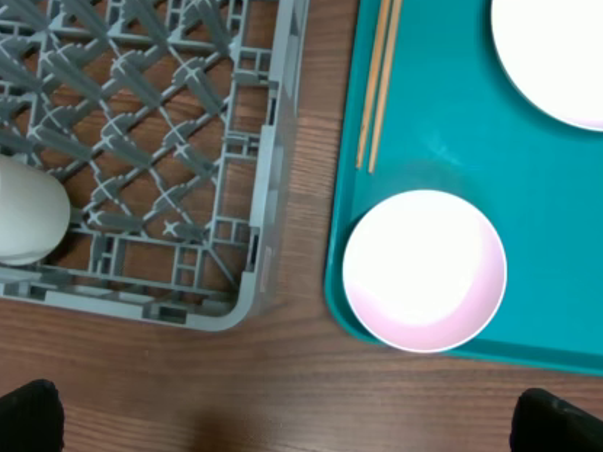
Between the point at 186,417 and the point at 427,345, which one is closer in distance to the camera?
the point at 427,345

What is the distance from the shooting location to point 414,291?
0.38m

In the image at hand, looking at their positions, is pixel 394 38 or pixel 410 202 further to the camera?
pixel 394 38

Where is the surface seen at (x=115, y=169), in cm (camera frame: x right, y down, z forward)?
(-15.8, -4.8, 39.8)

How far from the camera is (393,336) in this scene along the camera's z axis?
0.35m

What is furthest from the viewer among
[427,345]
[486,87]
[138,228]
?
[486,87]

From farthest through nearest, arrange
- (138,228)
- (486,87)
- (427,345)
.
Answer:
(486,87)
(138,228)
(427,345)

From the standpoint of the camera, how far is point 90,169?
1.306 ft

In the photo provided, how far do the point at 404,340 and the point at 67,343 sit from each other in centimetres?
28.5

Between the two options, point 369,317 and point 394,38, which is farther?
point 394,38

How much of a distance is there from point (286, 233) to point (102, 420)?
0.746 ft

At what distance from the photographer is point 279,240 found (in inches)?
15.24

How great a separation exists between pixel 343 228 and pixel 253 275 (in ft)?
0.39

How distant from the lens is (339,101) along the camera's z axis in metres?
0.41

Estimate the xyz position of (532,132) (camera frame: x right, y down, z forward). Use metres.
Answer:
(0.193, -0.078, 0.400)

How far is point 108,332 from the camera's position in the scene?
0.40 metres

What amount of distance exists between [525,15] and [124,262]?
39.3cm

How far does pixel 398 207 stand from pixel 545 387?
0.20 meters

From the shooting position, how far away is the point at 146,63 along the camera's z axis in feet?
1.31

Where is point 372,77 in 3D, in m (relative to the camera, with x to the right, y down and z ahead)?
(0.060, -0.125, 0.403)

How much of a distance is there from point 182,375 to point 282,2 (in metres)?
0.30

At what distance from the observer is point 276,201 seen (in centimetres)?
34.8

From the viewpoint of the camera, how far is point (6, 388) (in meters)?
0.40
